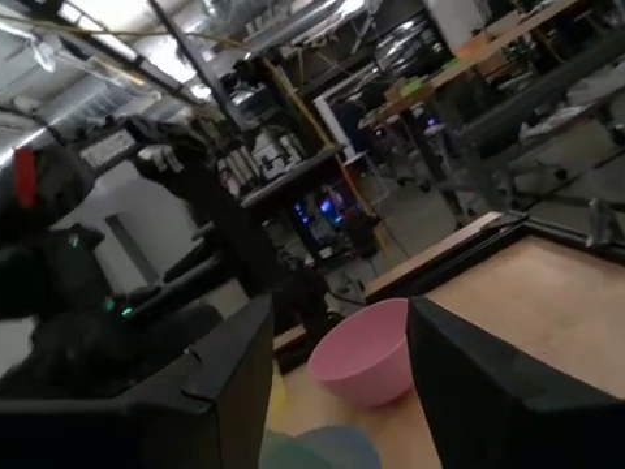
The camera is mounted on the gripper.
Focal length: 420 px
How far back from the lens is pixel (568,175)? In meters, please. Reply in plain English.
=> Pixel (568,175) appears at a camera distance of 2.69 metres.
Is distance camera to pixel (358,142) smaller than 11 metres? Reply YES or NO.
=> YES.
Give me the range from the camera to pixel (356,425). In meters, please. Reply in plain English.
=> From the viewpoint of this photo, pixel (356,425) is 0.48 metres away.
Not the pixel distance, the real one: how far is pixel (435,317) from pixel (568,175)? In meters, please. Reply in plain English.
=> Measured in 3D, the distance from pixel (435,317) to pixel (568,175) is 3.06 metres.
